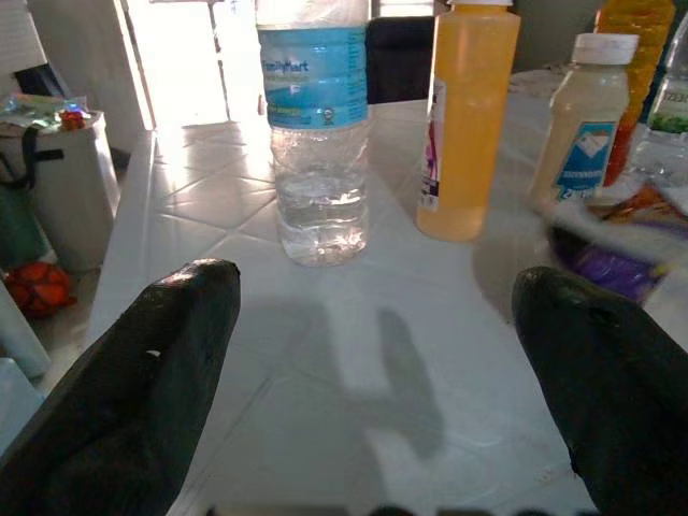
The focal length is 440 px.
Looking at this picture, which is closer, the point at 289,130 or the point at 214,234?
the point at 289,130

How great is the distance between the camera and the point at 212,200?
0.401 m

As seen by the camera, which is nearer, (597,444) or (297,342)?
(597,444)

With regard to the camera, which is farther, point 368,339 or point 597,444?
point 368,339

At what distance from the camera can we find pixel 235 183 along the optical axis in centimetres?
43.8

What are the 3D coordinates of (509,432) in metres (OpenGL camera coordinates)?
(0.067, -0.073, -0.179)

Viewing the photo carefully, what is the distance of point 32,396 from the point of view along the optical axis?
3.151 feet

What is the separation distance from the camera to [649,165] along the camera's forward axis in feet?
1.376

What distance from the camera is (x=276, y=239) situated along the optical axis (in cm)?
33.1

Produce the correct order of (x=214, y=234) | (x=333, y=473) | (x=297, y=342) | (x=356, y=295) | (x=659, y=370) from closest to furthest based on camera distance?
(x=659, y=370)
(x=333, y=473)
(x=297, y=342)
(x=356, y=295)
(x=214, y=234)

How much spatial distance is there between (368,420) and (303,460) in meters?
0.032

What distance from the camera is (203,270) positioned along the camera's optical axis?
0.287 feet

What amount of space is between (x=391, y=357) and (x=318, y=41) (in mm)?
165

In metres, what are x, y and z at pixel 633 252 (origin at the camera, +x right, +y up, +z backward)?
(0.135, 0.002, -0.203)

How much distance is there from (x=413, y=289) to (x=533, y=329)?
0.181 m

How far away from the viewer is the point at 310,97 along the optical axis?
23.2 centimetres

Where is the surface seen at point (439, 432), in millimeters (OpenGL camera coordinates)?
(38, -74, -180)

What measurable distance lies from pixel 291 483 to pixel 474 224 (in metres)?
0.222

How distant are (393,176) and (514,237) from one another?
155 mm

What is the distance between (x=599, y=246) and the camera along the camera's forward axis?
0.212 metres

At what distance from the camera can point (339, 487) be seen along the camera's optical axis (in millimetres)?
160

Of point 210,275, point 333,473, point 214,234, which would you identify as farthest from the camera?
point 214,234

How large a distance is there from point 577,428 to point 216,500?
0.133m
